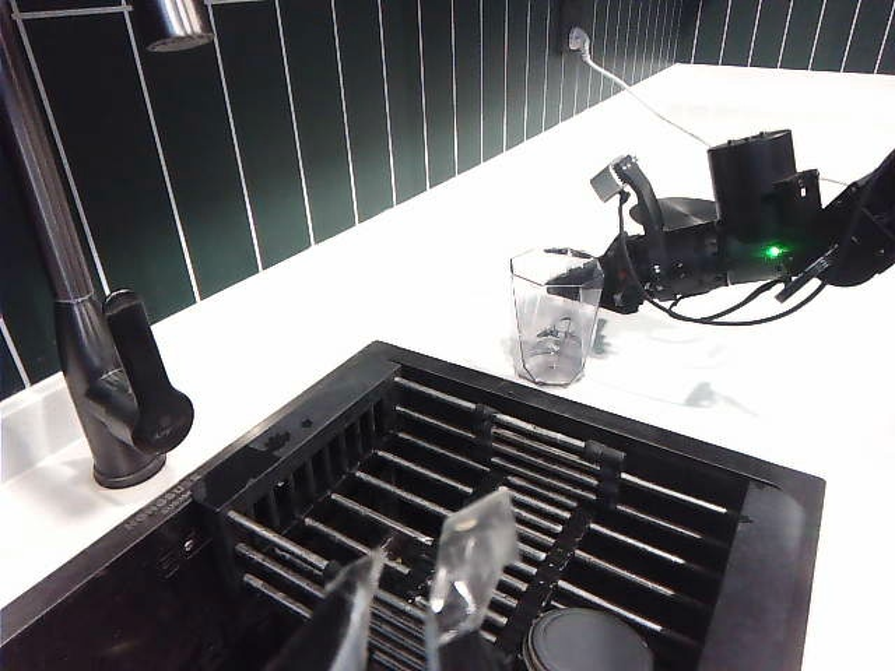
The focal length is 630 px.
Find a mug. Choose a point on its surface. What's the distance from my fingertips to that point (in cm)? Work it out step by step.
Where the fingertips would meet: pixel (397, 591), depth ≈ 9.5 cm
Mug: pixel (554, 316), depth ≈ 52.8 cm
Forward = object depth - fingertip depth = 52.8 - 9.5 = 43.3 cm
Right of the fingertips ≈ 8.8 cm
Down from the fingertips ≈ -5.5 cm
Distance = √(forward² + right² + down²) = √(43.3² + 8.8² + (-5.5)²) = 44.5 cm
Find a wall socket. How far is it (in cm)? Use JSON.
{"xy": [578, 39], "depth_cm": 112.1}
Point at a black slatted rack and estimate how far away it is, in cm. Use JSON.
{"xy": [488, 475], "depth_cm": 54.9}
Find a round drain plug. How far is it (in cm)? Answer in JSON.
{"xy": [586, 642], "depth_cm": 39.8}
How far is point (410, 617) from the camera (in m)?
0.37
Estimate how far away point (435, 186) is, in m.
0.87
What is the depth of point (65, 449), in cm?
48.0
